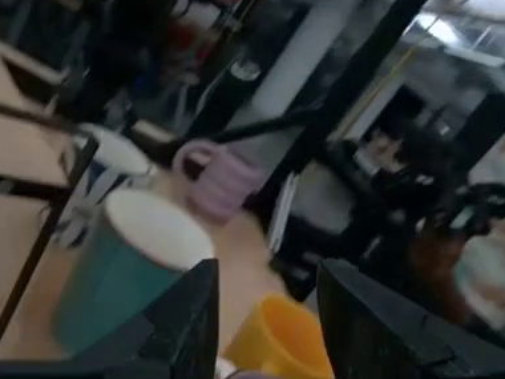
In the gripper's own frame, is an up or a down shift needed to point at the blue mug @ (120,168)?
Down
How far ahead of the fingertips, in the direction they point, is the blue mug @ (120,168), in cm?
Approximately 28 centimetres
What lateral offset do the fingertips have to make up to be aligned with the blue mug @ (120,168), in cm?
11 centimetres to the left
